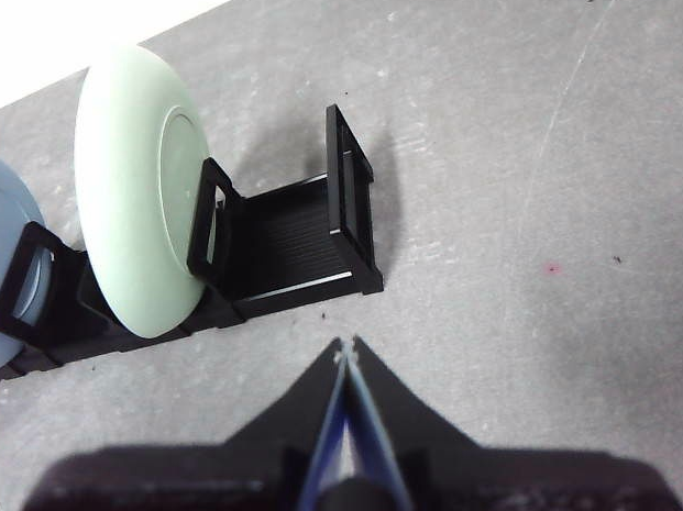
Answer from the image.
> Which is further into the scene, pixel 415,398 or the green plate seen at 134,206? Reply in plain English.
The green plate seen at 134,206 is the farther one.
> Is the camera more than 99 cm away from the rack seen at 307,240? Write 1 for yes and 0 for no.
0
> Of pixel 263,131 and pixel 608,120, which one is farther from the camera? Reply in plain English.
Looks like pixel 263,131.
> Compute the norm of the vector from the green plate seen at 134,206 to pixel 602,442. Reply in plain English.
I get 27.4 cm.
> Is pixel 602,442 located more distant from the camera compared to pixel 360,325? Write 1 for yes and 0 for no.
0
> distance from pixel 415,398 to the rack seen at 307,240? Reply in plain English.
Around 31.3 cm, point to point.
